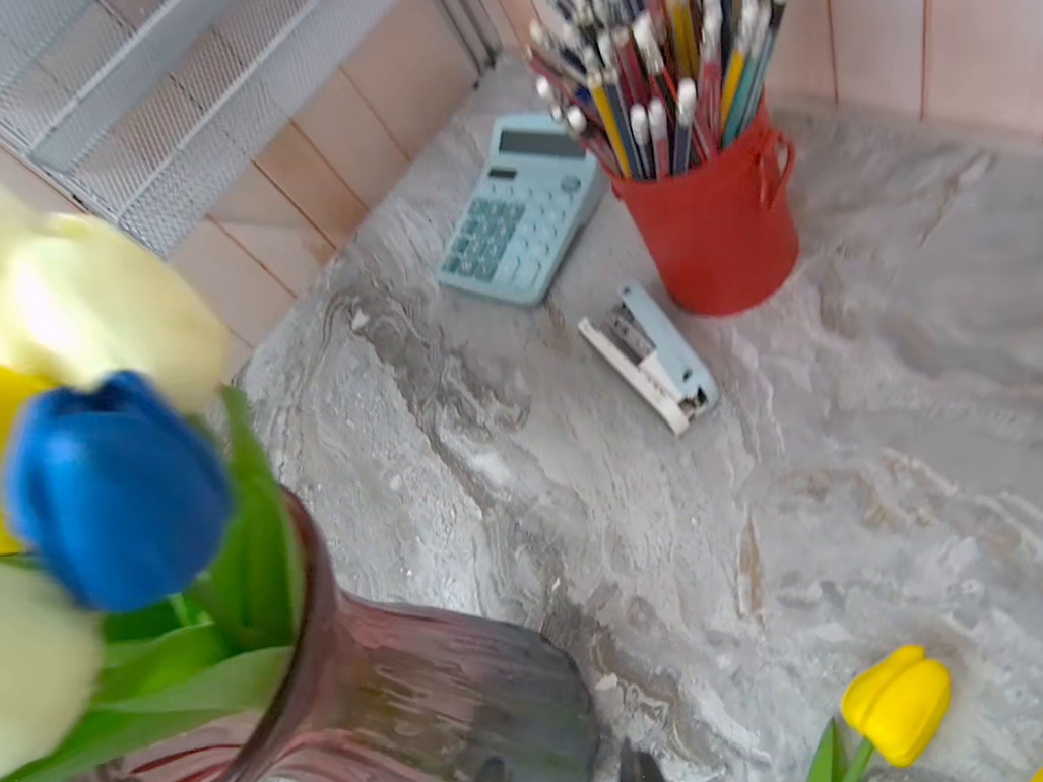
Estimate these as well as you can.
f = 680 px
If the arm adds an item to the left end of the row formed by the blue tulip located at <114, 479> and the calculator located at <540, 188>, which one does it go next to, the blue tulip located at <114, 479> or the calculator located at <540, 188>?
the blue tulip

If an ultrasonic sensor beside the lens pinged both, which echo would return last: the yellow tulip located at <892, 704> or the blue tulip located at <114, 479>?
the yellow tulip

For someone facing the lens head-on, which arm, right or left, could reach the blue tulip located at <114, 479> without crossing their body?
right

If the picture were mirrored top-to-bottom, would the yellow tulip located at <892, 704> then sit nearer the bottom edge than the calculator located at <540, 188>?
no

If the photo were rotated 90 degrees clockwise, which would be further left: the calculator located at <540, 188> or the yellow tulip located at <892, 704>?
the yellow tulip

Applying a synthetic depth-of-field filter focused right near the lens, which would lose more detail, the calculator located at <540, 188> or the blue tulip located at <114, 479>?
the calculator

